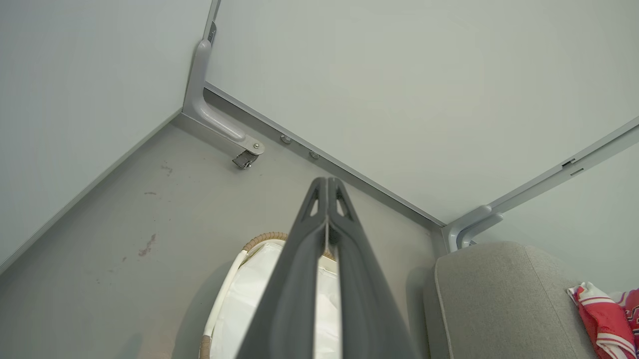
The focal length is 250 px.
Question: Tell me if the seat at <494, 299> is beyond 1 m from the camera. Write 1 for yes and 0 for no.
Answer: 0

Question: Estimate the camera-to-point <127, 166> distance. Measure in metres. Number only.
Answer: 0.495

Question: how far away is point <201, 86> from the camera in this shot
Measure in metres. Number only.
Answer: 0.527

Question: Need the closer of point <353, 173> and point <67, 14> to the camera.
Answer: point <67, 14>

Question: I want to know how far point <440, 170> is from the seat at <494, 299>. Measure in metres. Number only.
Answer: 0.365

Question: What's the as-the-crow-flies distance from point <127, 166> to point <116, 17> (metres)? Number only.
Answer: 0.348

